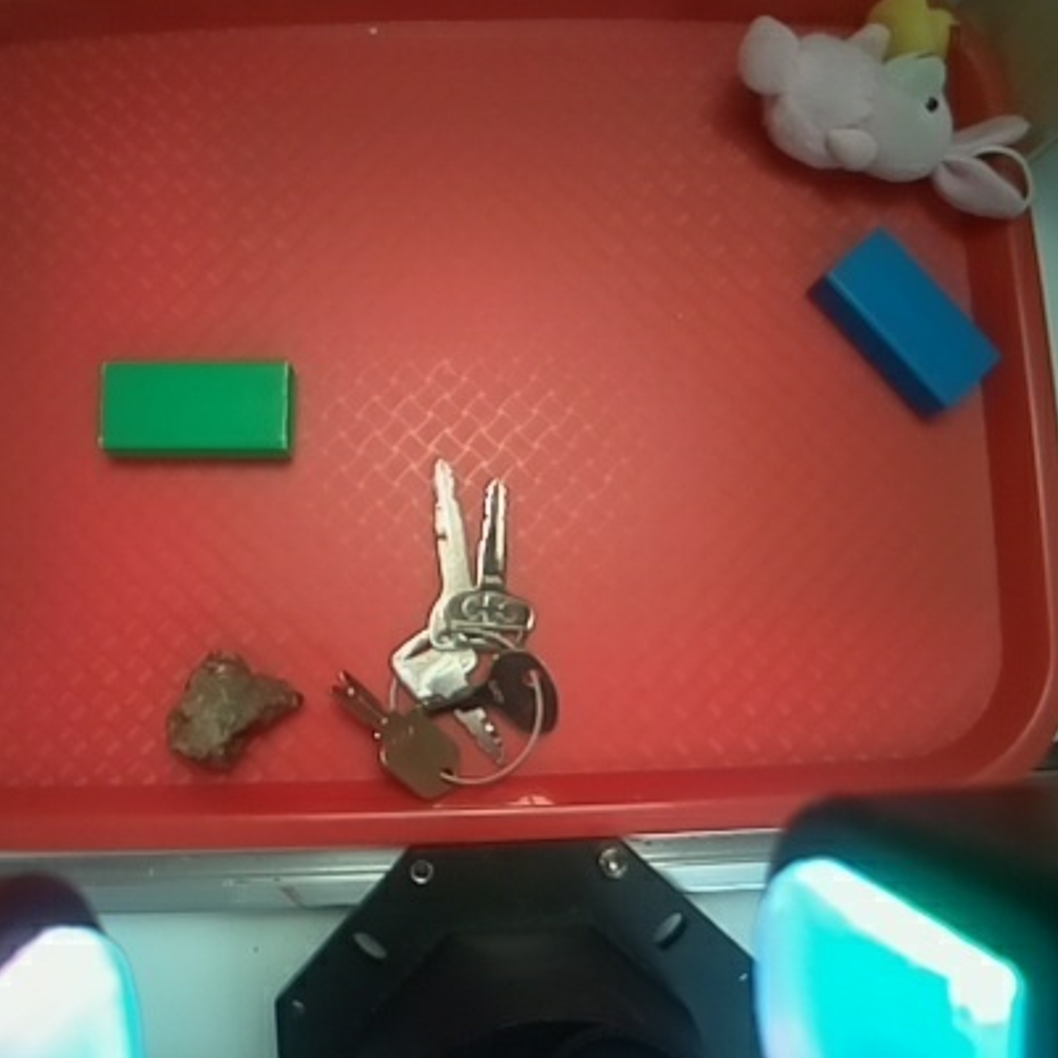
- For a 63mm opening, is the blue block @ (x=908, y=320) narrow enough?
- yes
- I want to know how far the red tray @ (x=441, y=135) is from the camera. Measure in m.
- 0.296m
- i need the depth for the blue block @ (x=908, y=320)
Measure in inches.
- 11.1in
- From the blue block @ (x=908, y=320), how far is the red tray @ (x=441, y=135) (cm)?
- 17.1cm
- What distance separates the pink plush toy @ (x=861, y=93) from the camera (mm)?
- 265mm
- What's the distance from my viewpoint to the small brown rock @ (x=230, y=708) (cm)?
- 25.7cm
